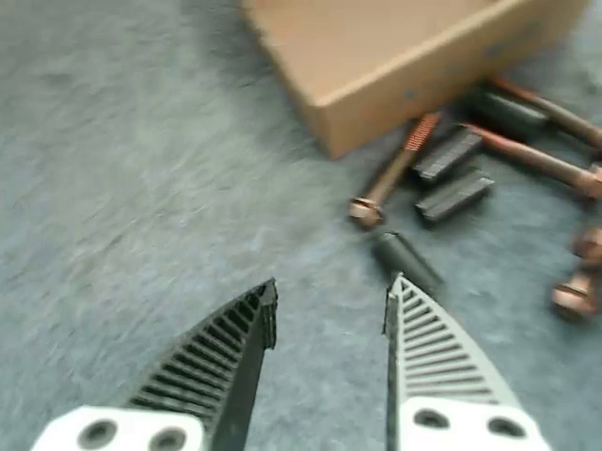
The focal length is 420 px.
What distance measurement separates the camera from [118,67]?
0.298 metres

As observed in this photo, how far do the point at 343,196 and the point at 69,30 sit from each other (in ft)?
0.847

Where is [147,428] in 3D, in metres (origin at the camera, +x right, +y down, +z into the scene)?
(-0.026, 0.034, 0.072)

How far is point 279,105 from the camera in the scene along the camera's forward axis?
0.845 ft

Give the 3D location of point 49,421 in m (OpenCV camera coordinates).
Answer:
(-0.132, 0.102, 0.222)

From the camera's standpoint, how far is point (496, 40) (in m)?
0.205

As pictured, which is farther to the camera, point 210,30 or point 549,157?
point 210,30

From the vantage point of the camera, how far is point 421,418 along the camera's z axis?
0.077m

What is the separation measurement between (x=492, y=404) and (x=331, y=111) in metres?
0.145

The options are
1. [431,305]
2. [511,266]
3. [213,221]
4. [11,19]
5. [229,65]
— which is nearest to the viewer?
[431,305]

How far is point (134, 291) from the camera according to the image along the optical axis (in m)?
0.236

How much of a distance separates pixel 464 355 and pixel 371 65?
20.1cm

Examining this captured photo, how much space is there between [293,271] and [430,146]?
0.097m

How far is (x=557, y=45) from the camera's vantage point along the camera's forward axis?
23.2 centimetres

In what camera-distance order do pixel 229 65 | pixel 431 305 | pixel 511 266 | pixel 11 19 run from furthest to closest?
pixel 11 19, pixel 229 65, pixel 511 266, pixel 431 305

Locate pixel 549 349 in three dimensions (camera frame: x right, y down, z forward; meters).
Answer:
(0.108, 0.054, 0.185)

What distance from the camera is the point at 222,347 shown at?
99 mm

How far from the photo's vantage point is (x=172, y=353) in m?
0.095

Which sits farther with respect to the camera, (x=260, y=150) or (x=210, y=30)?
(x=210, y=30)

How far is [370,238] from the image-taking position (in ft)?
0.715

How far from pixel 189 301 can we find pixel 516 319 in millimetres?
160

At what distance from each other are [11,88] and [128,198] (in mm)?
150
